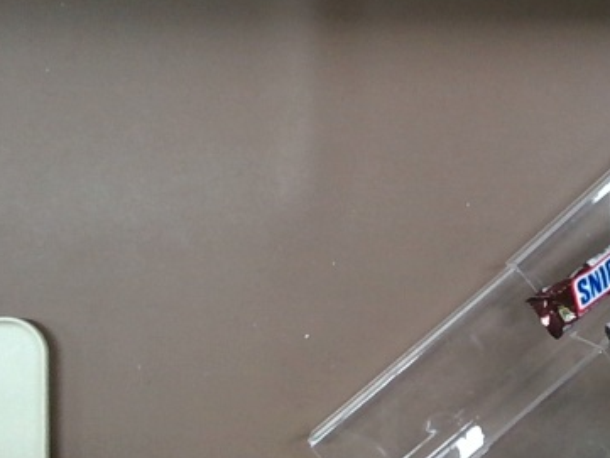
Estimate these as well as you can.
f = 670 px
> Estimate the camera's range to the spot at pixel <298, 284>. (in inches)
23.4 inches
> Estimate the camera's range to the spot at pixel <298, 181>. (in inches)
23.7 inches
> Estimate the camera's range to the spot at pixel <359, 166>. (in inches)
23.5 inches
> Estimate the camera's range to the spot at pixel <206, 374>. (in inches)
23.7 inches
